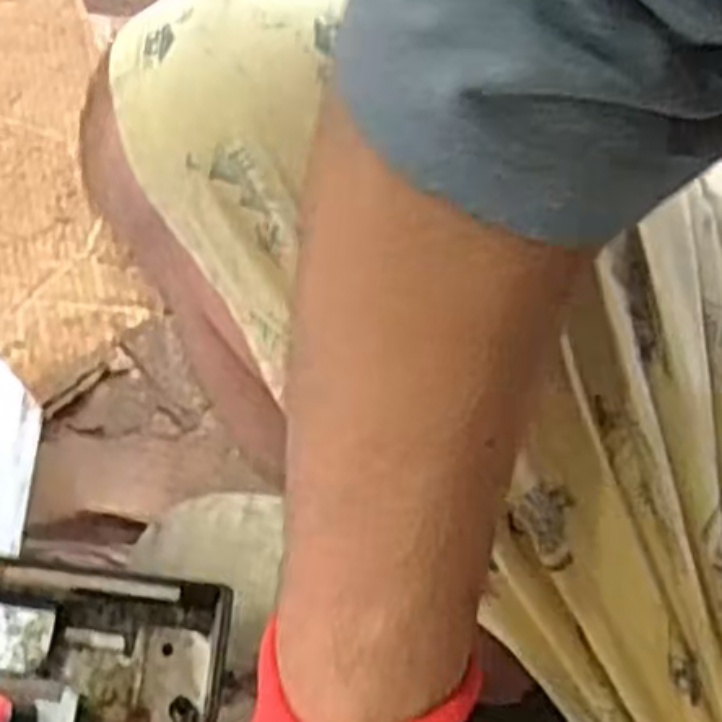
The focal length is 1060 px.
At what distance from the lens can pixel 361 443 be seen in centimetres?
26.8

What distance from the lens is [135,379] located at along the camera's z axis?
30.85 inches

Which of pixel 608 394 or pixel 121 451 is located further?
pixel 121 451

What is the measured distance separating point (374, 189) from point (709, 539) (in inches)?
7.01

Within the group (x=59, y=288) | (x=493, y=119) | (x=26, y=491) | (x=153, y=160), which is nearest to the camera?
(x=493, y=119)

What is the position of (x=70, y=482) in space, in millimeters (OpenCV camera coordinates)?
(-204, 84, 745)

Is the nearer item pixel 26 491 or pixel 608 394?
pixel 608 394

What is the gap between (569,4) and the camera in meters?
0.239

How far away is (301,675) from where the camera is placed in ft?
0.897

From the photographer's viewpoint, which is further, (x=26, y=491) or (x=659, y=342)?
(x=26, y=491)

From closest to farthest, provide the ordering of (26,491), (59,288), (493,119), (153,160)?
(493,119) → (153,160) → (26,491) → (59,288)

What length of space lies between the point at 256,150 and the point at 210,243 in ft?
0.121

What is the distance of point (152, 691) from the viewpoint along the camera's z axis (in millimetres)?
412

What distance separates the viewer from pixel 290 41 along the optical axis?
0.335 m

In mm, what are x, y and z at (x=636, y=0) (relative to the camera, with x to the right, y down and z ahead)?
(62, -82, 241)

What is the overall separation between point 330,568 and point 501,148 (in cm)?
11.1

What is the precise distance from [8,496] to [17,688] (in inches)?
13.86

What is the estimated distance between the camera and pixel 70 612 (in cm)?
42.8

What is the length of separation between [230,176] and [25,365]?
494 mm

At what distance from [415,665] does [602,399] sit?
0.135 meters

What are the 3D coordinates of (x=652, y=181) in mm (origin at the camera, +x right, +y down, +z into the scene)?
(77, -49, 289)

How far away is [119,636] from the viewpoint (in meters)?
0.425

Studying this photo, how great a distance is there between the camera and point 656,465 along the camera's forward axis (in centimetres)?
36.3
